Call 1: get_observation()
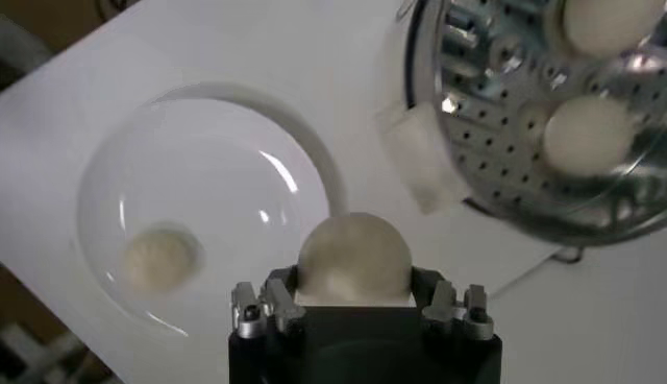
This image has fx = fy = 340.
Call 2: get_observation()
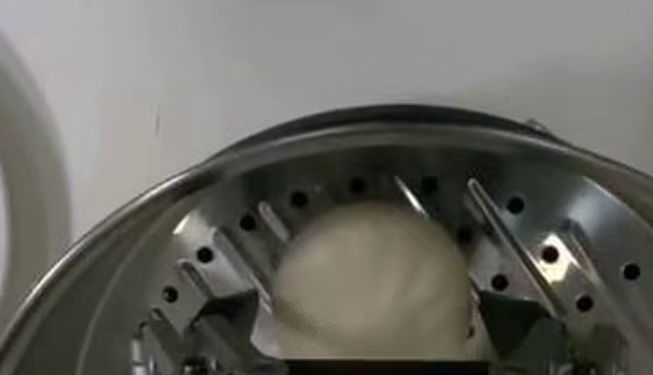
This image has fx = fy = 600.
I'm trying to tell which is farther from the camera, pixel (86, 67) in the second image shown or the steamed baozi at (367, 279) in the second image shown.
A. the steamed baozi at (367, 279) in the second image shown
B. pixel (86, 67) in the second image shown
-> B
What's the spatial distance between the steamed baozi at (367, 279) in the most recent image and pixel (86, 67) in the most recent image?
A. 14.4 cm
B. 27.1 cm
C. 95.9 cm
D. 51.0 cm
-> B
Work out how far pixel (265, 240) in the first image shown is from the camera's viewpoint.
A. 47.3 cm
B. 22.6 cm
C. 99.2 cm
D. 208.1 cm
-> A
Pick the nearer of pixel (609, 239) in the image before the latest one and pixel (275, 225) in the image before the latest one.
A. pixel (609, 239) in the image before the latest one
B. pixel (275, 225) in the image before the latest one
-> A
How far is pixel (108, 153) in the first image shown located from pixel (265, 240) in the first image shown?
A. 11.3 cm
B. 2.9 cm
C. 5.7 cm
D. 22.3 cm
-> D
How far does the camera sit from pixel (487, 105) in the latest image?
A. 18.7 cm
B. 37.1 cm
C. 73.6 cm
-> B
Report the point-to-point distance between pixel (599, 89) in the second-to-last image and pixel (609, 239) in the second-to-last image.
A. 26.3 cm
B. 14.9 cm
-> B
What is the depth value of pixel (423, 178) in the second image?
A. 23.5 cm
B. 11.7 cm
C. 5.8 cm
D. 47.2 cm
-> A
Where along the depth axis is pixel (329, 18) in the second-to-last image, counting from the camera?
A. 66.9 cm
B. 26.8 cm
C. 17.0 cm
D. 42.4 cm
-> D
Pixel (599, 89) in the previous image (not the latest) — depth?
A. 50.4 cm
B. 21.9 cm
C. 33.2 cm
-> C
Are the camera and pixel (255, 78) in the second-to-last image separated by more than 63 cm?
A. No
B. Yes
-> A
